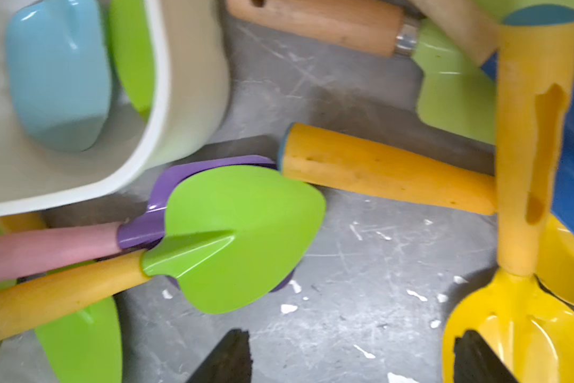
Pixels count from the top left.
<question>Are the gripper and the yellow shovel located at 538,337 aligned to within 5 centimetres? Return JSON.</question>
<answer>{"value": false}</answer>
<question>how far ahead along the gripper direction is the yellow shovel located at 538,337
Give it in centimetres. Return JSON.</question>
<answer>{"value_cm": 5.3}</answer>
